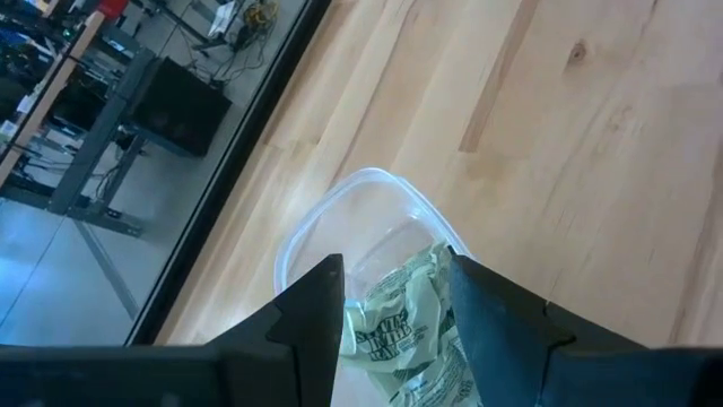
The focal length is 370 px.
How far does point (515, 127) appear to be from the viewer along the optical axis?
0.202 m

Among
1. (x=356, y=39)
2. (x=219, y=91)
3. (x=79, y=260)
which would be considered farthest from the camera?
(x=79, y=260)

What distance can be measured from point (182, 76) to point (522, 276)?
2.545 metres

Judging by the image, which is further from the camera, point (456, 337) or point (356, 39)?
point (356, 39)

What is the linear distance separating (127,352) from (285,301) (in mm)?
41

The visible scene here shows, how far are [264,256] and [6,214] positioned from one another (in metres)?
4.913

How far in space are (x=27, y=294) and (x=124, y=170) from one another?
213.4cm

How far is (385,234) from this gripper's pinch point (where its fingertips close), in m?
0.119

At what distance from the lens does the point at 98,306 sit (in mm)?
2524

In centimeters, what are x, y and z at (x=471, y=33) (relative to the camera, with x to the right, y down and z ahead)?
(7.3, -11.9, 24.9)

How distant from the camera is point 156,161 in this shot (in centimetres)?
286.6

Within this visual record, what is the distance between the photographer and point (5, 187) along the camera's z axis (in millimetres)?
2129

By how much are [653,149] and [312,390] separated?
0.174 m

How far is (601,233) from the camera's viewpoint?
0.518 ft

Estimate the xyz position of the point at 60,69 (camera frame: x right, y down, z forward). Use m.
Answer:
(-1.774, -0.800, 2.109)

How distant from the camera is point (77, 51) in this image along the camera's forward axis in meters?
2.149

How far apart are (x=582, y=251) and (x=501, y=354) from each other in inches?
4.31

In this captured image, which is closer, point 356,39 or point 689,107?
point 689,107

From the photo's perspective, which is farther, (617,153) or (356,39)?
(356,39)

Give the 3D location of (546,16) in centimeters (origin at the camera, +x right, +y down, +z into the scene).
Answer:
(10.9, -11.5, 21.8)

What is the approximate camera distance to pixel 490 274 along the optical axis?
0.298 feet

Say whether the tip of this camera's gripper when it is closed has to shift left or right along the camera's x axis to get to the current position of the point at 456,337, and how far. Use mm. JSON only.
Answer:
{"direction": "right", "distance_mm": 26}

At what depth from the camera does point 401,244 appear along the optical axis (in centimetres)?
21.8

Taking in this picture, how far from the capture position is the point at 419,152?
0.237 metres

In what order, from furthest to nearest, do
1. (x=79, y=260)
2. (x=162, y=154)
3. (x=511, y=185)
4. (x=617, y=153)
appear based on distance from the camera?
(x=79, y=260), (x=162, y=154), (x=511, y=185), (x=617, y=153)

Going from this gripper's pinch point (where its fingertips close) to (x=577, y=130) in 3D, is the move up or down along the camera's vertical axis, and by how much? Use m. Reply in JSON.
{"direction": "up", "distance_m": 0.057}

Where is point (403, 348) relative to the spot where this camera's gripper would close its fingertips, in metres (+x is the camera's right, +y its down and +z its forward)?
(0.006, 0.039, 0.040)
